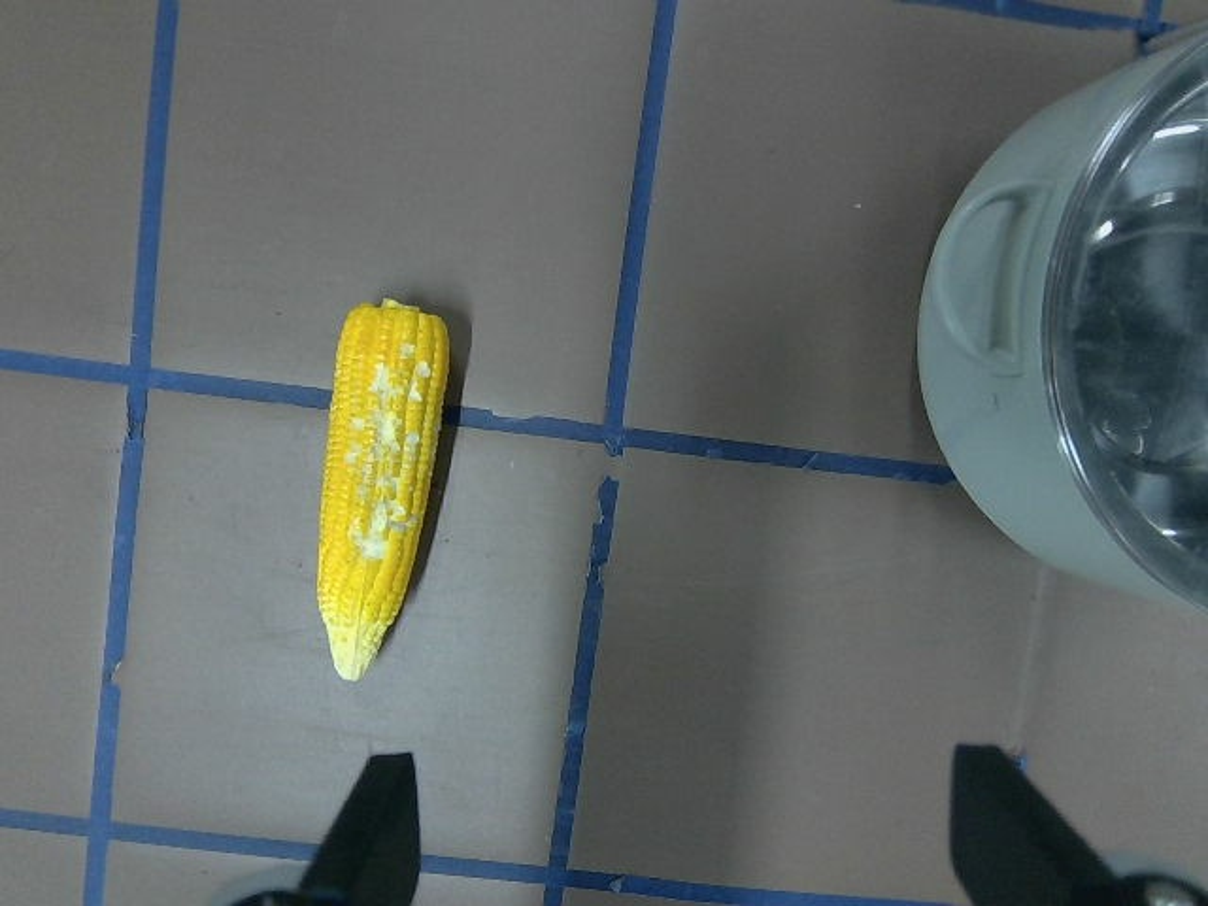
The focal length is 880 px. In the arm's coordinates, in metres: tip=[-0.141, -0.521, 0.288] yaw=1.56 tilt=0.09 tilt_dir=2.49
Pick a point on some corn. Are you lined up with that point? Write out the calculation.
Corn: pixel (391, 357)
Spot straight below the gripper: (608, 544)
Gap right in the image ≈ -0.097 m
Gap up in the image ≈ 0.094 m
Image right, in the arm's axes = (cos(yaw), sin(yaw)) = (cos(1.56), sin(1.56)) = (0.011, 1.000)
Image up, in the arm's axes = (-sin(yaw), cos(yaw)) = (-1.000, 0.011)
Move = gap right * image right + gap up * image up = -0.097 * (0.011, 1.000) + 0.094 * (-1.000, 0.011) = (-0.095, -0.096) m
Target = tip + move = (-0.141, -0.521) + (-0.095, -0.096) = (-0.236, -0.617) m
Length of the move = sqrt((-0.095)^2 + (-0.096)^2) = 0.135 m
Lined up (within 0.02 m)? 0.135 >= 0.02, so no
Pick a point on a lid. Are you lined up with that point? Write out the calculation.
Lid: pixel (1125, 329)
Spot straight below the gripper: (608, 544)
Gap right in the image ≈ 0.243 m
Gap up in the image ≈ 0.101 m
Image right, in the arm's axes = (cos(yaw), sin(yaw)) = (cos(1.56), sin(1.56)) = (0.011, 1.000)
Image up, in the arm's axes = (-sin(yaw), cos(yaw)) = (-1.000, 0.011)
Move = gap right * image right + gap up * image up = 0.243 * (0.011, 1.000) + 0.101 * (-1.000, 0.011) = (-0.098, 0.244) m
Target = tip + move = (-0.141, -0.521) + (-0.098, 0.244) = (-0.239, -0.277) m
Length of the move = sqrt((-0.098)^2 + 0.244^2) = 0.263 m
Lined up (within 0.02 m)? 0.263 >= 0.02, so no
